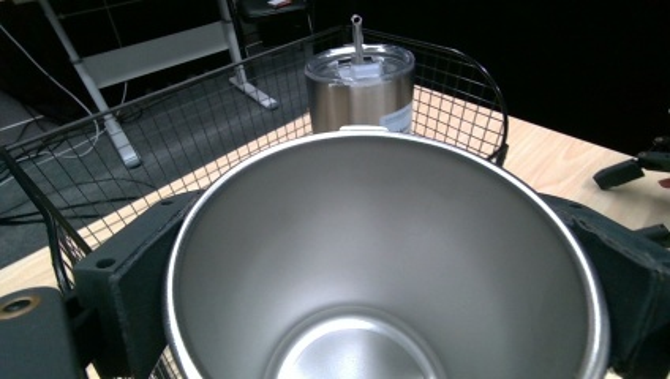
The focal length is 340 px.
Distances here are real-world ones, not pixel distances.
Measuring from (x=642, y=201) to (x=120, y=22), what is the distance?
6.524 ft

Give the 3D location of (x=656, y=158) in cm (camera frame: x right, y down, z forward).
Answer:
(32.8, -3.2, 34.7)

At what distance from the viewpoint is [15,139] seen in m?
1.720

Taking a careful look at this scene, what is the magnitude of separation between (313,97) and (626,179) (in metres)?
0.359

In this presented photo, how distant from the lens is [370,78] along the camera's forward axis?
0.237 m

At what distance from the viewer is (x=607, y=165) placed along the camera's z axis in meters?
0.424

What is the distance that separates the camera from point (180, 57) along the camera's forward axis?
1.830 m

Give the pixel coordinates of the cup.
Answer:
[387,261]

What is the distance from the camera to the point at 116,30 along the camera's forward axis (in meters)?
1.596

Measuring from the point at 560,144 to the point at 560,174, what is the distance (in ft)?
0.232

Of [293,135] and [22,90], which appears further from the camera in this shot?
[22,90]

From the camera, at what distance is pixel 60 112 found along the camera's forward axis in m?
1.688

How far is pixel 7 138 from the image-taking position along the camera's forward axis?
1.707 m

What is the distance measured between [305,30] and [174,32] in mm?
995

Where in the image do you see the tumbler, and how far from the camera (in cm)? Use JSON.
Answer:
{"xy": [361, 87], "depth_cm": 23.8}

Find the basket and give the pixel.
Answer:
(476,103)

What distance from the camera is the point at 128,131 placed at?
1741 mm

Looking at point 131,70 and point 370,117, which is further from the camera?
point 131,70

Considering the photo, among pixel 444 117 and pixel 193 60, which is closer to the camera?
pixel 444 117

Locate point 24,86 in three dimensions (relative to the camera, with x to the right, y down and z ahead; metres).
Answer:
(-1.404, -0.469, 1.539)
